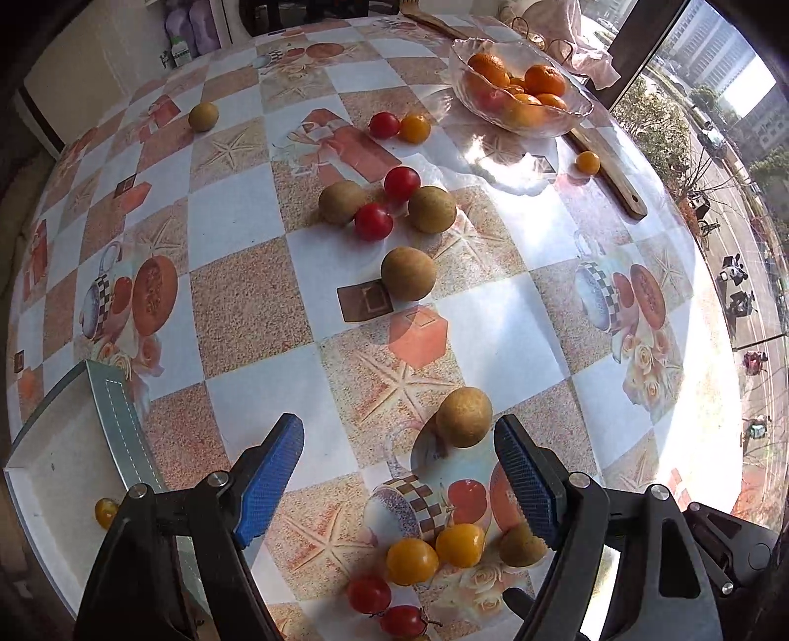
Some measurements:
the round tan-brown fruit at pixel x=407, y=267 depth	5.3 in
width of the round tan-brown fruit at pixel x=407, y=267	1.0 in
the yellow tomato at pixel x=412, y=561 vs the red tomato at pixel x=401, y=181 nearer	The yellow tomato
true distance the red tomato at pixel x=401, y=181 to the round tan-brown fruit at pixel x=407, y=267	2.3 in
